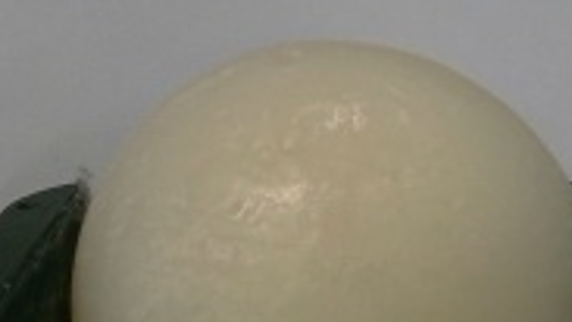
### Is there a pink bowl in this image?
nope

### depth of the surface at (x=154, y=242)
0.08 m

### At which pixel can you see the cream ball, and how far away, in metres?
(x=336, y=295), 0.07 m

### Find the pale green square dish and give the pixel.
I can't tell, because I don't see any pale green square dish.

